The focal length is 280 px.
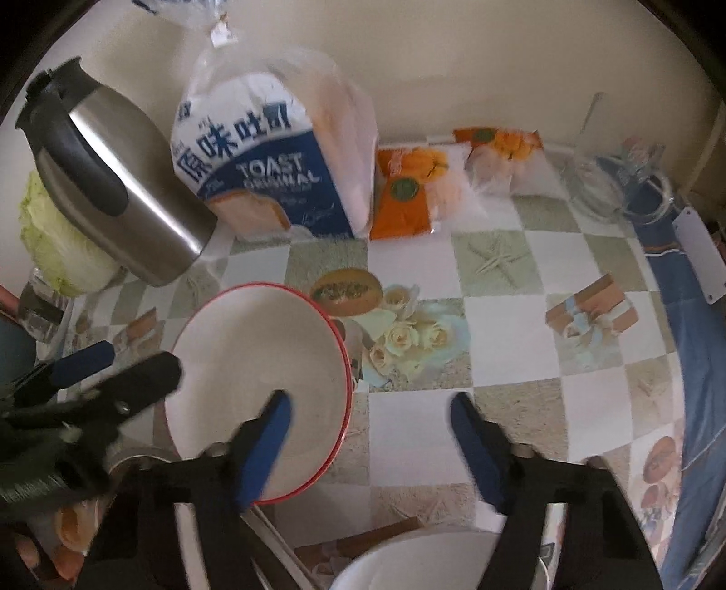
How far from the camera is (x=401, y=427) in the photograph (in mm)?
165

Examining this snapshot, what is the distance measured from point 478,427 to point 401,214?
0.161 metres

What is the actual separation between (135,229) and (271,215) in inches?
5.64

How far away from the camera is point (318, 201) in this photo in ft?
0.574

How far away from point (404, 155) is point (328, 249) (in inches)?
3.98

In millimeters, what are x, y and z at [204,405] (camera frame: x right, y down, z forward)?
(-102, 53, 147)

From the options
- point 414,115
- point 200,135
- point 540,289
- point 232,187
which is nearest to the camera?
point 200,135

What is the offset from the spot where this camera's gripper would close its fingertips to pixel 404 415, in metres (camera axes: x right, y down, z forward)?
(0.022, 0.024, 0.038)

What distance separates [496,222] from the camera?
0.687ft

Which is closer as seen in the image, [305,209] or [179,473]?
[179,473]

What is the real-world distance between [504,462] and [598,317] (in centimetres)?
17.8

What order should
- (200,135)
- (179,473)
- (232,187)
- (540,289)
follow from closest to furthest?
(179,473)
(200,135)
(232,187)
(540,289)

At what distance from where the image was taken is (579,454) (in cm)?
13.4

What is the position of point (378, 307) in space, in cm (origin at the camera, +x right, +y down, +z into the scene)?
(0.8, -0.9, 19.7)

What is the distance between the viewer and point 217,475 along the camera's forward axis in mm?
62

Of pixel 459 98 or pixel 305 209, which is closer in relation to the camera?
pixel 305 209

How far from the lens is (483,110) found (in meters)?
0.228

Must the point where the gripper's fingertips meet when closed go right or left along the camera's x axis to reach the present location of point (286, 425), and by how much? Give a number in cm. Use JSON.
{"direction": "left", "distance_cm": 3.3}

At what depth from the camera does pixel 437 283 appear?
19.6 centimetres

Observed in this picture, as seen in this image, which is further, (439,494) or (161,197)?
(161,197)

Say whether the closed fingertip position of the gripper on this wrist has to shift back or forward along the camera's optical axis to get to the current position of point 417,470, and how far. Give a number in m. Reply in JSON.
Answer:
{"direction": "forward", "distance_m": 0.024}

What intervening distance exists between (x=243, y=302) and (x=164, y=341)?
0.492ft

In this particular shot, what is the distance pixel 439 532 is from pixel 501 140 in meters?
0.289

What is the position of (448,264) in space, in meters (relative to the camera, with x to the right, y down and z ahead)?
(0.061, -0.042, 0.201)

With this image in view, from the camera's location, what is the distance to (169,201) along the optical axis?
0.196 metres

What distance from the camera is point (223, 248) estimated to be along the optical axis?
0.247m

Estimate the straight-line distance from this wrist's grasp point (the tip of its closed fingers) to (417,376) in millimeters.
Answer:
55
